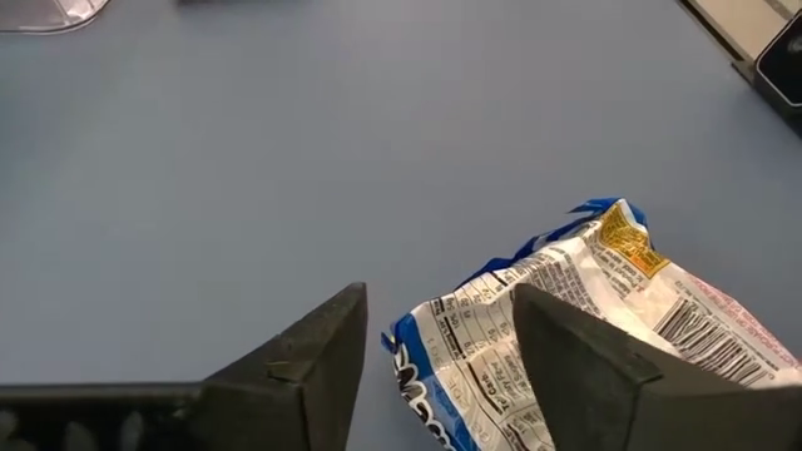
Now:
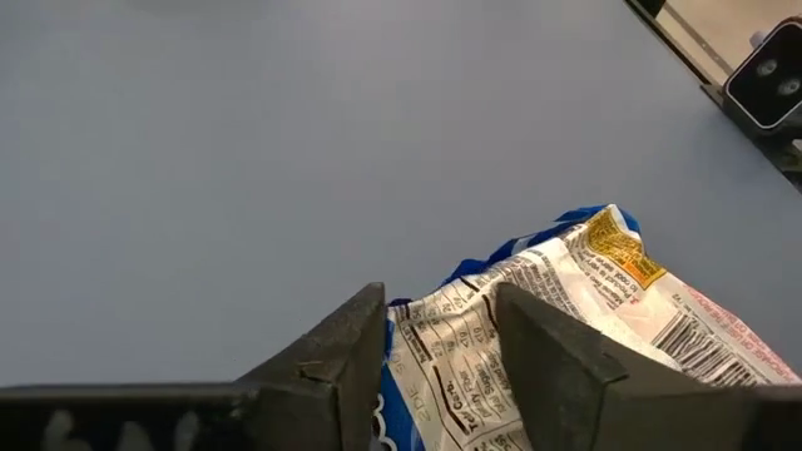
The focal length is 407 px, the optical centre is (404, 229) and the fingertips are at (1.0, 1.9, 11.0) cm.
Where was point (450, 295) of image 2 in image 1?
[479, 287]
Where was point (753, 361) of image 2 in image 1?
[746, 337]
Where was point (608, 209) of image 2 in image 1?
[618, 204]
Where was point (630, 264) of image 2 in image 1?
[637, 257]
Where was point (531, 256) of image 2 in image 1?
[554, 253]
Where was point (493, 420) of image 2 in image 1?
[522, 400]
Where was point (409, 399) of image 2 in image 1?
[449, 389]
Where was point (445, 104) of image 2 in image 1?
[472, 107]
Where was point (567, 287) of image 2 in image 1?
[585, 281]
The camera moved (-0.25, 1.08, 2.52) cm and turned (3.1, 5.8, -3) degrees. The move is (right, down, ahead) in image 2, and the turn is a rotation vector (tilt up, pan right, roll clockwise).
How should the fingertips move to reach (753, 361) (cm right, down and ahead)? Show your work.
In image 1: (746, 337)
Lens distortion: small
With the camera's turn undone = (746, 337) rotated by (-3.1, -5.8, 3) degrees = (680, 368)
Disparity in x = 680 − 753 = -73 px
Pixels from centre = 680 − 404 = 276 px
Depth = (focal length × move right − pixels from centre × move ahead) / disparity = (407 × (-0.25) − 276 × 2.52) / (-73) = (-101.75 − 695.52) / (-73) = -797.27 / (-73) = 10.9 cm
Right of the camera ≈ 9.5 cm
Down from the camera ≈ 3.6 cm
Offset = (right, down, depth) − fingertips = (9.5, 3.6, 10.9) − (1.0, 1.9, 11.0) = (8.5, 1.7, -0.1) cm
Between the fingers? no
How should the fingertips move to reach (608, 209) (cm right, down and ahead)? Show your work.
In image 1: (618, 204)
Lens distortion: small
With the camera's turn undone = (618, 204) rotated by (-3.1, -5.8, 3) degrees = (568, 236)
Disparity in x = 568 − 608 = -40 px
Pixels from centre = 568 − 404 = 164 px
Depth = (focal length × move right − pixels from centre × move ahead) / disparity = (407 × (-0.25) − 164 × 2.52) / (-40) = (-101.75 − 413.28) / (-40) = -515.03 / (-40) = 12.9 cm
Right of the camera = (x − centre x) × depth / focal length = (608 − 404) × 12.9 / 407 = 6.5 cm
Down from the camera = (y − centre y) × depth / focal length = (209 − 229) × 12.9 / 407 = -0.6 cm
Offset = (right, down, depth) − fingertips = (6.5, -0.6, 12.9) − (1.0, 1.9, 11.0) = (5.5, -2.5, 1.9) cm
Between the fingers? no
